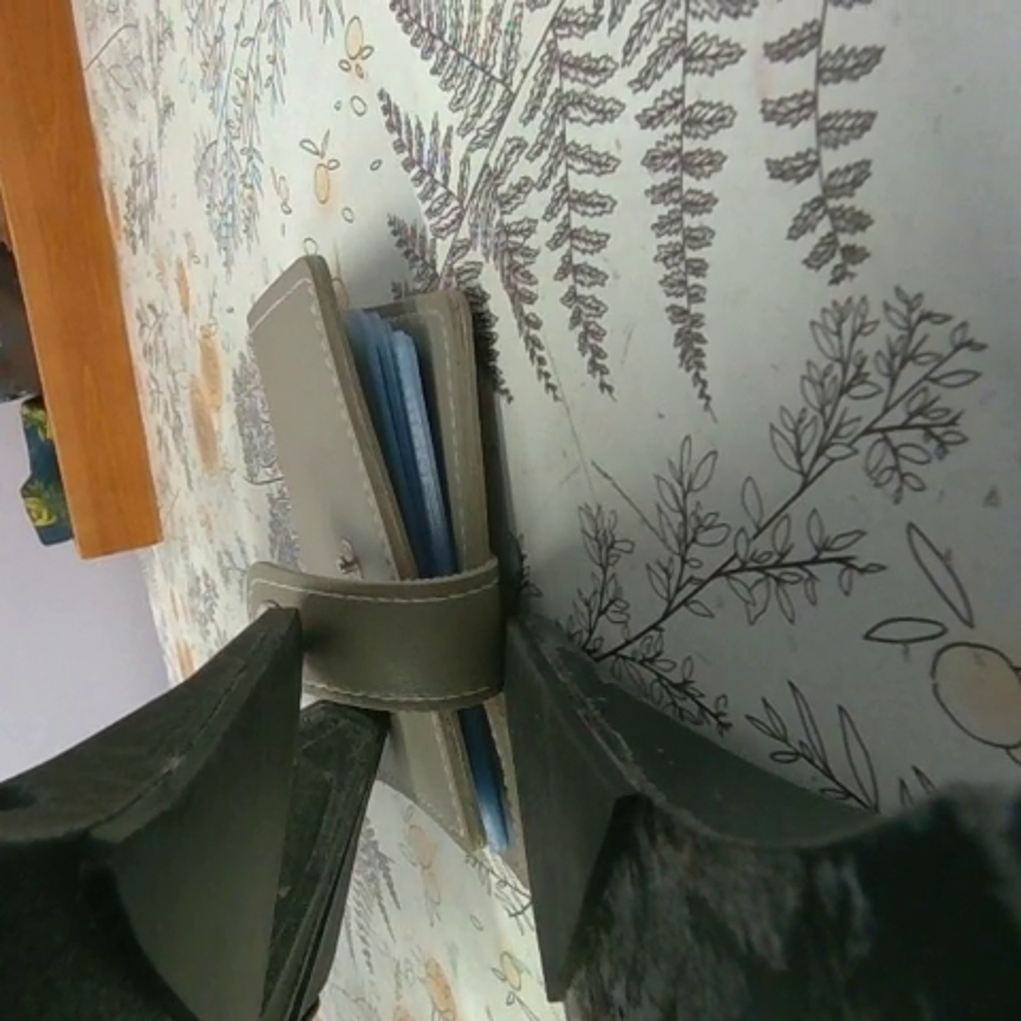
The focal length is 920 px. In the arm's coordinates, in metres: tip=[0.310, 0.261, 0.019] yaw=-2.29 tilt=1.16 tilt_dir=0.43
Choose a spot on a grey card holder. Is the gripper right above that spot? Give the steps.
Grey card holder: pixel (398, 628)
Where the gripper would land: (405, 634)
Error right in the picture ≈ 0.002 m
Error up in the picture ≈ 0.003 m
Picture right, in the arm's axes = (cos(yaw), sin(yaw)) = (cos(-2.29), sin(-2.29)) = (-0.659, -0.752)
Picture up, in the arm's axes = (-sin(yaw), cos(yaw)) = (0.752, -0.659)
Move = error right * picture right + error up * picture up = 0.002 * (-0.659, -0.752) + 0.003 * (0.752, -0.659) = (0.001, -0.003) m
New position = tip + move = (0.310, 0.261) + (0.001, -0.003) = (0.311, 0.258) m
Distance to move = sqrt(0.001^2 + (-0.003)^2) = 0.003 m
Lined up (within 0.02 m)? 0.003 < 0.02, so yes
